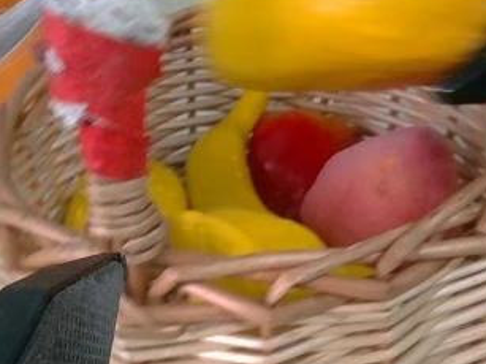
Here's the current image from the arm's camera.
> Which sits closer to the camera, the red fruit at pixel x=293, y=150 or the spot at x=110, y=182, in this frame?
The spot at x=110, y=182.
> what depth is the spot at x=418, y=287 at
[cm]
15.0 cm.
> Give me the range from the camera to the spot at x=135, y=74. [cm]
12.3 cm.
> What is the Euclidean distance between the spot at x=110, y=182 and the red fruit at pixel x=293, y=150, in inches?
6.2 in.
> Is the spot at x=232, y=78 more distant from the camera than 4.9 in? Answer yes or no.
Yes.
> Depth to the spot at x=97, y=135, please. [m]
0.127 m.
